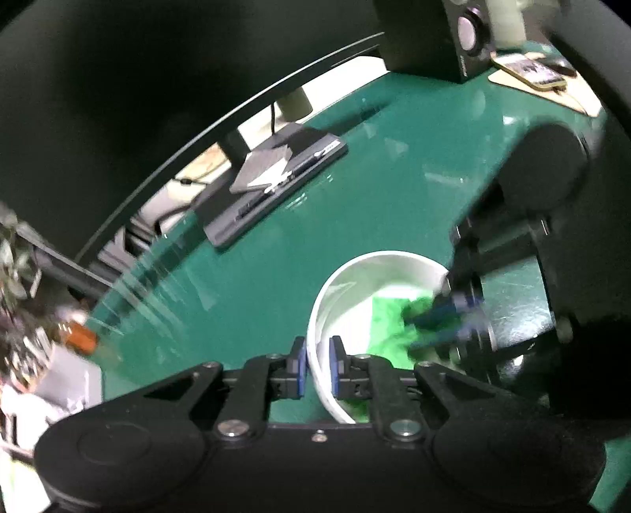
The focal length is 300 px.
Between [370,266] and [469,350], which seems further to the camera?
[370,266]

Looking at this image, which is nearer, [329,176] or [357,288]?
[357,288]

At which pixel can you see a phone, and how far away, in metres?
(532, 71), 0.319 metres

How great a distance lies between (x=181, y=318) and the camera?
327mm

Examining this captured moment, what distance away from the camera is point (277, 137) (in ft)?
1.487

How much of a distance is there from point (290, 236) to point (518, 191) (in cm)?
25.6

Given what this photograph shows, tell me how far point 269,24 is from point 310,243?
27.7 centimetres

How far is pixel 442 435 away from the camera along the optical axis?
56mm

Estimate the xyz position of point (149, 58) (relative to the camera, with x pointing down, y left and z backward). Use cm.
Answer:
(-22.9, 18.4, -21.0)

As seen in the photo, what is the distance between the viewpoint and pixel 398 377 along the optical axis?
3.51 inches

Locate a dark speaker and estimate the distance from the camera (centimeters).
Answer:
(446, 40), 33.4 centimeters

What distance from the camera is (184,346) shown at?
0.299 meters

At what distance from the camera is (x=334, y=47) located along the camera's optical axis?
0.310 m

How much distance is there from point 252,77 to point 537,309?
377 mm

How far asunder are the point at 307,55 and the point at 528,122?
308mm

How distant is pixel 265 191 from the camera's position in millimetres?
364

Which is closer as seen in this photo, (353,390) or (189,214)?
(353,390)

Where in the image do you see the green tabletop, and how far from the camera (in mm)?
[394,165], 327 mm

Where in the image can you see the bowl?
(327, 292)

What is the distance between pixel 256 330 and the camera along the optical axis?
0.272m

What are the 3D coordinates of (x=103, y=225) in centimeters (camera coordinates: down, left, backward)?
(-5.8, 27.0, -28.8)
